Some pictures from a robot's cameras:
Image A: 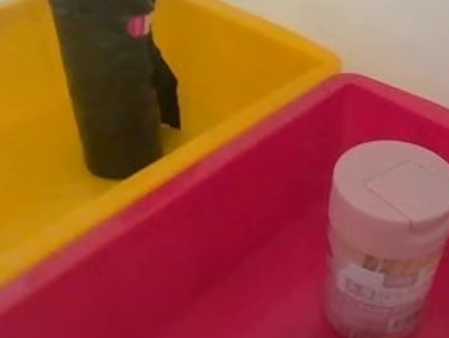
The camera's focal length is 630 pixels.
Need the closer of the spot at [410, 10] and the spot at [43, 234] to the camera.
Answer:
the spot at [43, 234]
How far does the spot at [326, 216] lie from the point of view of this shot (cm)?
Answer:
33.4cm
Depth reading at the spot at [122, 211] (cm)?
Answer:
24.2cm
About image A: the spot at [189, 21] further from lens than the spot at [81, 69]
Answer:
yes
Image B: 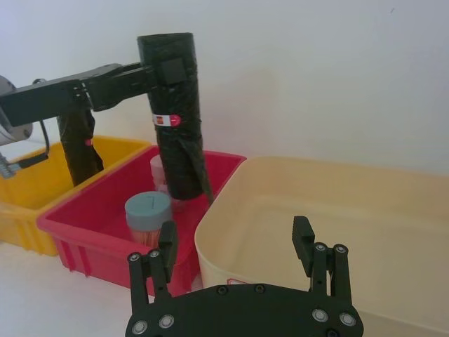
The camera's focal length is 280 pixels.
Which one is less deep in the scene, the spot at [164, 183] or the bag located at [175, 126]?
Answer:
the bag located at [175, 126]
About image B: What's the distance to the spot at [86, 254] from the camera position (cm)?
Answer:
29.7cm
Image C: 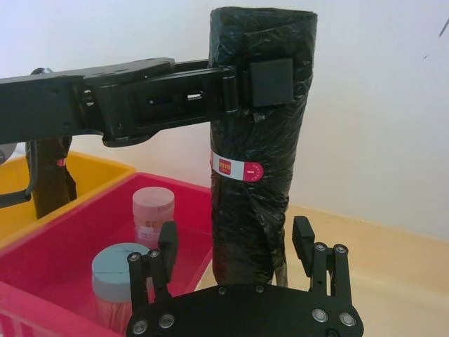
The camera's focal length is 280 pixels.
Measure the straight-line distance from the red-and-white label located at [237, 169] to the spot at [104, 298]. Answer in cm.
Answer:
16.5cm
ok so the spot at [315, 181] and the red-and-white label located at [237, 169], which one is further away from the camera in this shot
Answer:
the spot at [315, 181]
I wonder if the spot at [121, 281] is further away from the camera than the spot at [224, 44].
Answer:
yes
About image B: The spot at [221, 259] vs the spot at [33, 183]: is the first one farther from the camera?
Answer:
no
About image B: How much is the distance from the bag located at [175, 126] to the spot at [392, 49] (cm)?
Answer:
32.4cm
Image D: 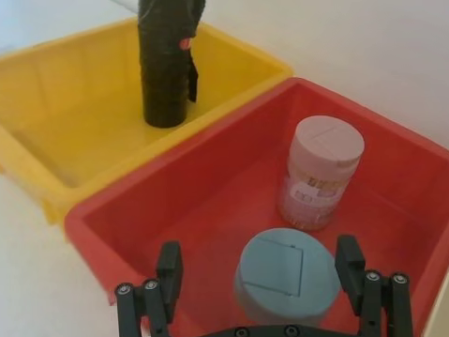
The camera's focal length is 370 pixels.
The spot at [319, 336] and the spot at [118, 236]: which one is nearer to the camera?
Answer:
the spot at [319, 336]
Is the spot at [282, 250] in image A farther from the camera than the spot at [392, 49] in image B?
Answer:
no
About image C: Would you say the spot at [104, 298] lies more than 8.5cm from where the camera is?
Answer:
yes
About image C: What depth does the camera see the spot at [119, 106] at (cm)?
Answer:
9.7cm
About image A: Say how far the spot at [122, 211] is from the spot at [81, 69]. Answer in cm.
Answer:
10.6cm
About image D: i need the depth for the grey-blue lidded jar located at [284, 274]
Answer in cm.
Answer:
17.1cm
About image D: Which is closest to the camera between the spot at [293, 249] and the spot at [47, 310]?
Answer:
the spot at [293, 249]
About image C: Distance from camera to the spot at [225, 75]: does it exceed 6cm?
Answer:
yes
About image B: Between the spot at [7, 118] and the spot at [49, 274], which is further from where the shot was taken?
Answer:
the spot at [49, 274]
